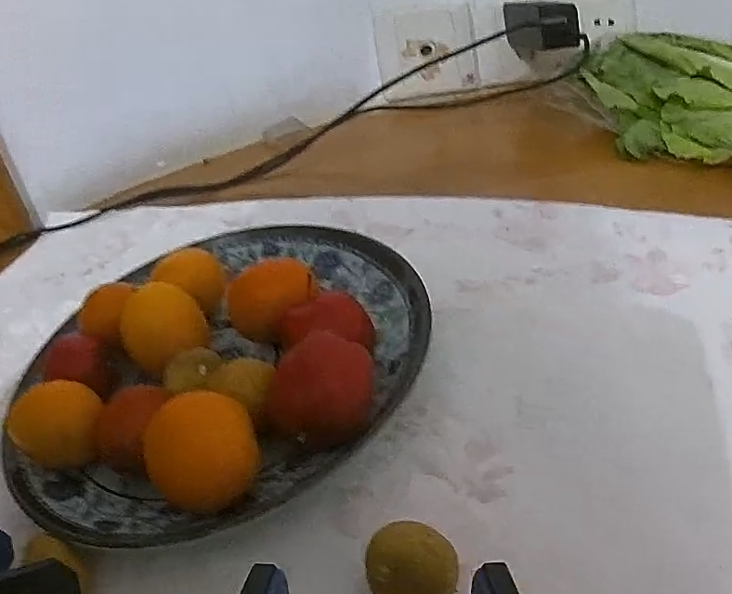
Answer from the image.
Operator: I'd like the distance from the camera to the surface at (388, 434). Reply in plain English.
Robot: The surface at (388, 434) lies at roughly 0.181 meters from the camera.
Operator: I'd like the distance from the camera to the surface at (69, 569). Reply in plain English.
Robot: The surface at (69, 569) lies at roughly 0.131 meters from the camera.
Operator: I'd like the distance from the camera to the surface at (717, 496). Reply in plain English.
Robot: The surface at (717, 496) lies at roughly 0.137 meters from the camera.
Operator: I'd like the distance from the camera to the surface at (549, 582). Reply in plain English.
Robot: The surface at (549, 582) lies at roughly 0.129 meters from the camera.
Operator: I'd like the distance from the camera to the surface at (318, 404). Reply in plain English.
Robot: The surface at (318, 404) lies at roughly 0.156 meters from the camera.
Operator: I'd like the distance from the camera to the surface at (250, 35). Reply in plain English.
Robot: The surface at (250, 35) lies at roughly 0.442 meters from the camera.
